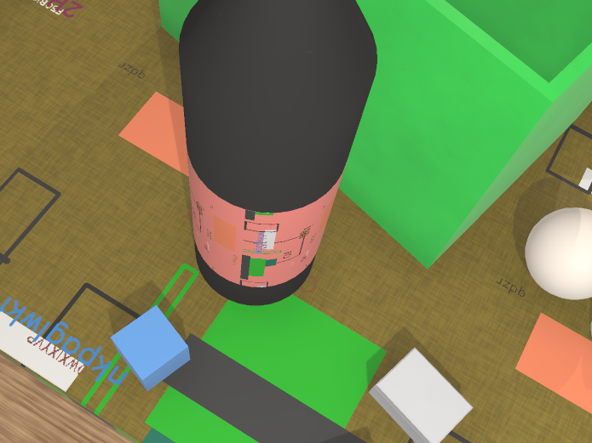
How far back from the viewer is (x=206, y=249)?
1.478 ft

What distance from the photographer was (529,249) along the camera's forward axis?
0.51 meters

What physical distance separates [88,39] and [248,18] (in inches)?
14.19

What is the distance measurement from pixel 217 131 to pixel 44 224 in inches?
10.14

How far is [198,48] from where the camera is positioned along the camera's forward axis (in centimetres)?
29.4

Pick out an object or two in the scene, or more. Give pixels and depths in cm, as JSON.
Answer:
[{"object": "block", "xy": [152, 348], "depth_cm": 45.1}, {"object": "ball", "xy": [574, 253], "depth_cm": 48.0}]

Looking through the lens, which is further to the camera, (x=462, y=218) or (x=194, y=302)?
(x=194, y=302)

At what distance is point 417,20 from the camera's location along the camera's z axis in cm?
36.4

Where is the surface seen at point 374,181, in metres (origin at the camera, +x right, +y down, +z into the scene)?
(0.056, -0.029, 0.505)

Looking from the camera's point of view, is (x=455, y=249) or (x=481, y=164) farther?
(x=455, y=249)

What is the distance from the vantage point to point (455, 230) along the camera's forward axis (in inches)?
18.42

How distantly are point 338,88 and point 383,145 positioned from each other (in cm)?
17.7

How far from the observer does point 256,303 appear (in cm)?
50.3

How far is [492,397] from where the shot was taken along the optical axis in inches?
19.48

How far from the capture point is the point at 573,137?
1.952ft

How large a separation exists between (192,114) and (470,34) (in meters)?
0.14

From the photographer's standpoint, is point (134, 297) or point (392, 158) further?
point (134, 297)

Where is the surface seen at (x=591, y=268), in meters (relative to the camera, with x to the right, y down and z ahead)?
(0.200, 0.032, 0.479)
